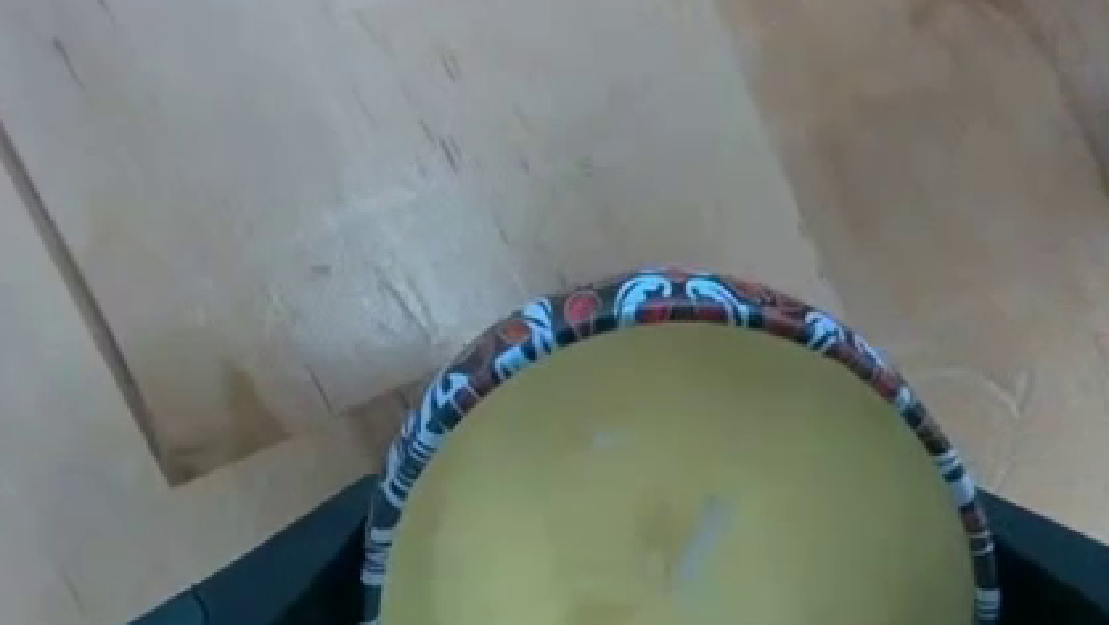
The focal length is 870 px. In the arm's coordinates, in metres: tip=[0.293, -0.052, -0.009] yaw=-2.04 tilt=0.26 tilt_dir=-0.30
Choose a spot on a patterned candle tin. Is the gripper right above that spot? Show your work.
Patterned candle tin: pixel (678, 605)
Going straight down, the gripper lands at: (672, 520)
Offset right in the picture ≈ 0.000 m
Offset up in the picture ≈ -0.004 m
Picture right, in the arm's axes = (cos(yaw), sin(yaw)) = (cos(-2.04), sin(-2.04)) = (-0.452, -0.892)
Picture up, in the arm's axes = (-sin(yaw), cos(yaw)) = (0.892, -0.452)
Move = offset right · picture right + offset up · picture up = 0.000 · (-0.452, -0.892) + (-0.004) · (0.892, -0.452) = (-0.004, 0.002) m
New position = tip + move = (0.293, -0.052) + (-0.004, 0.002) = (0.289, -0.050) m
Length of the move = √((-0.004)² + 0.002²) = 0.004 m
Lined up (within 0.02 m)? 0.004 < 0.02, so yes
